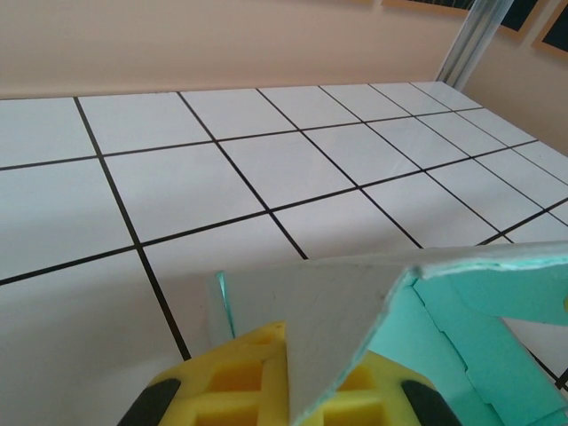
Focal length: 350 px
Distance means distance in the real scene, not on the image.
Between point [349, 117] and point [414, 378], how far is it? approximately 15.9 inches
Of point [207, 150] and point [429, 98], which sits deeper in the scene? point [429, 98]
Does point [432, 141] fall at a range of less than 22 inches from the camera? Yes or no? yes
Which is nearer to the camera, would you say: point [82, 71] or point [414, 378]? point [414, 378]
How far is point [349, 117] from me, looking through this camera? approximately 17.1 inches
